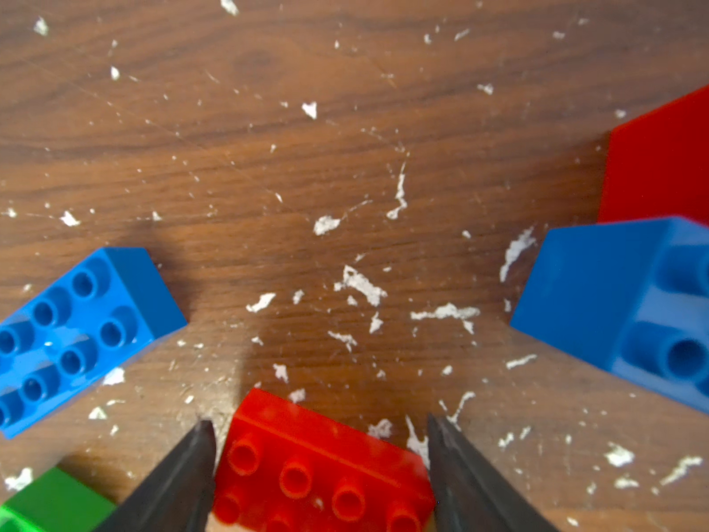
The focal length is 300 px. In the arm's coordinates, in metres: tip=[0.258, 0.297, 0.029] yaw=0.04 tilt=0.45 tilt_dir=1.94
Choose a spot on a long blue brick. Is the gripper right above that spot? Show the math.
Long blue brick: pixel (108, 309)
Where the gripper would land: (314, 438)
Offset right in the image ≈ -0.063 m
Offset up in the image ≈ 0.038 m
Image right, in the arm's axes = (cos(yaw), sin(yaw)) = (cos(0.04), sin(0.04)) = (0.999, 0.040)
Image up, in the arm's axes = (-sin(yaw), cos(yaw)) = (-0.040, 0.999)
Move = offset right · image right + offset up · image up = -0.063 · (0.999, 0.040) + 0.038 · (-0.040, 0.999) = (-0.064, 0.035) m
New position = tip + move = (0.258, 0.297) + (-0.064, 0.035) = (0.194, 0.332) m
Length of the move = √((-0.064)² + 0.035²) = 0.073 m
Lined up (within 0.02 m)? 0.073 ≥ 0.02, so no
